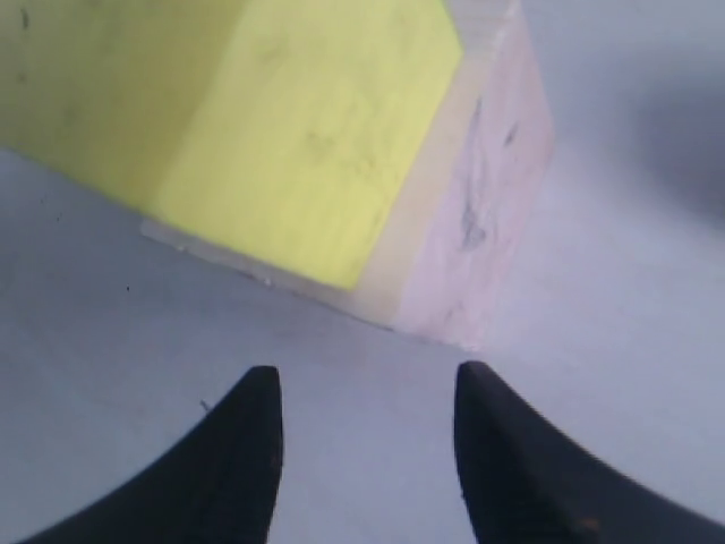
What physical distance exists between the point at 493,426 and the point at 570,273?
10.1cm

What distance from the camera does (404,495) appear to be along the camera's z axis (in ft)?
0.609

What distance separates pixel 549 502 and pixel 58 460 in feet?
0.842

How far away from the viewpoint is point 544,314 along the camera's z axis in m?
0.179

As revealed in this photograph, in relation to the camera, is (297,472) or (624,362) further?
(297,472)

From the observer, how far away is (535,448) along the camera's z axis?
0.269 ft

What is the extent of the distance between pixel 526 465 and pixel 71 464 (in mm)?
242

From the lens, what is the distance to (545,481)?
73mm

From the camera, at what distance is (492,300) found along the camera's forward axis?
18.1cm

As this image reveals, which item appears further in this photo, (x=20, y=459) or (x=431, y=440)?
(x=20, y=459)

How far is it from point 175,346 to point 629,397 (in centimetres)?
17.7

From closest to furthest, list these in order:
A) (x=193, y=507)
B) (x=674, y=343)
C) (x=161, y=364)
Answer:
1. (x=193, y=507)
2. (x=674, y=343)
3. (x=161, y=364)

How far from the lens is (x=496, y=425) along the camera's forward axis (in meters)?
0.089

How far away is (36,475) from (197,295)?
0.118 m

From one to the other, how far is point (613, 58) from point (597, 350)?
0.317 feet

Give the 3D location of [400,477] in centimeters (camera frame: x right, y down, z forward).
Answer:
(1.3, 7.6, 18.8)

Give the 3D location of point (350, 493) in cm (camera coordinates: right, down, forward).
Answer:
(-0.3, 8.4, 19.4)

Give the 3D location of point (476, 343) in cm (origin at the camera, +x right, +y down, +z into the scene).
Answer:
(3.7, 3.0, 18.1)

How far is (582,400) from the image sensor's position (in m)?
0.169

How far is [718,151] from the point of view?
16.8 cm

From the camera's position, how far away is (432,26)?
9.6 cm

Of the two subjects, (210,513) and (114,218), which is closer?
(210,513)

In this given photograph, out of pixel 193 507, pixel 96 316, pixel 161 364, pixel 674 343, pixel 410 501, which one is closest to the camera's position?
pixel 193 507
